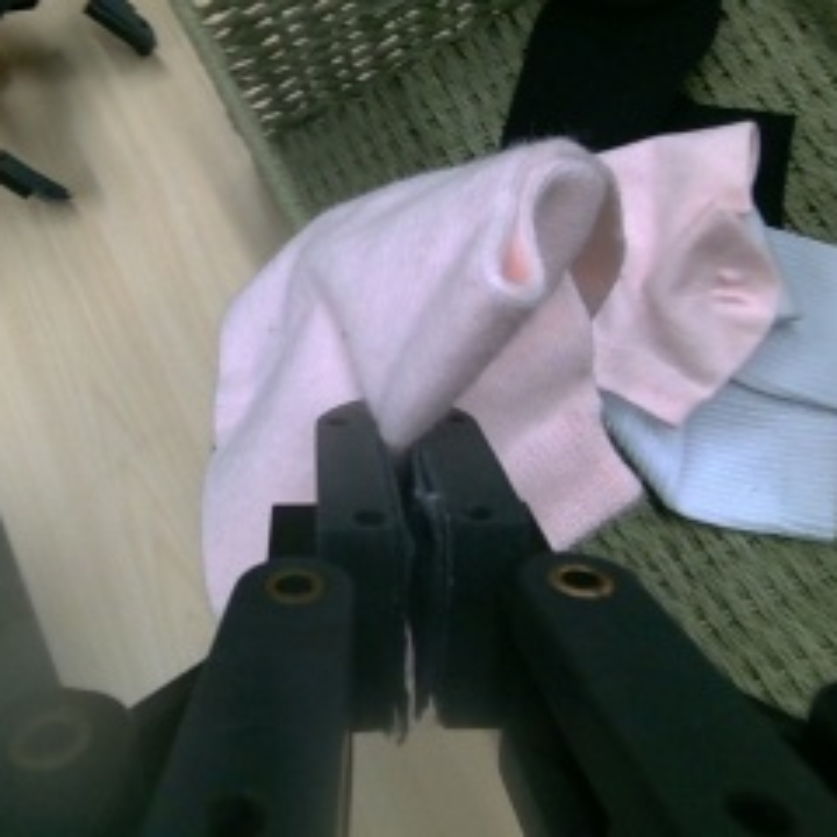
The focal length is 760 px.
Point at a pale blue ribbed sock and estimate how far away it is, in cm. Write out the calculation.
Position in the image: (789, 402)
Endpoints: (725, 524), (796, 236)
Span in pixels = √((796 − 725)² + (524 − 236)²) = 297 px
True span ≈ 12.3 cm
Distance from the camera = focal length × true span ÷ span in pixels = 760 × 12.3 ÷ 297 = 31.5 cm
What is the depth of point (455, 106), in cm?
36.4
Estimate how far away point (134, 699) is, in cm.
34.7
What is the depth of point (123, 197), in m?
0.40
